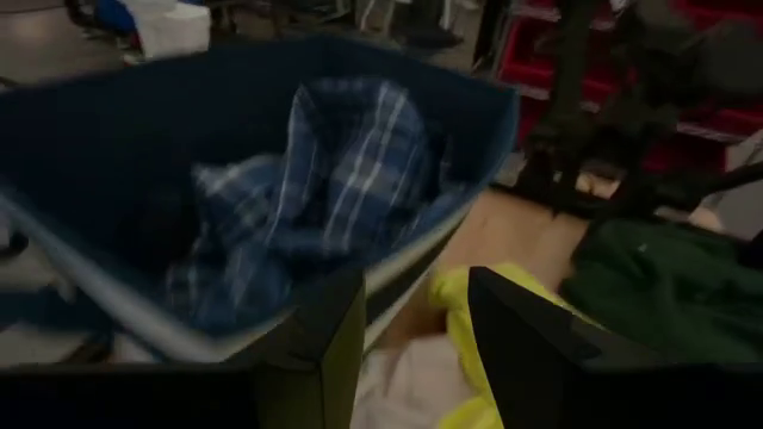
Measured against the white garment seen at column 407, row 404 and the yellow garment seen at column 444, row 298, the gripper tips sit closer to the white garment.
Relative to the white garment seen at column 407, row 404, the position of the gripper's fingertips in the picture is higher.
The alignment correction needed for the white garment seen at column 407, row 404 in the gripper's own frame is 0.010 m right and 0.225 m down.
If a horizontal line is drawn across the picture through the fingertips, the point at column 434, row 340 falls below it.
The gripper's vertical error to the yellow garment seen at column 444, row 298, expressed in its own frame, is 0.178 m down.
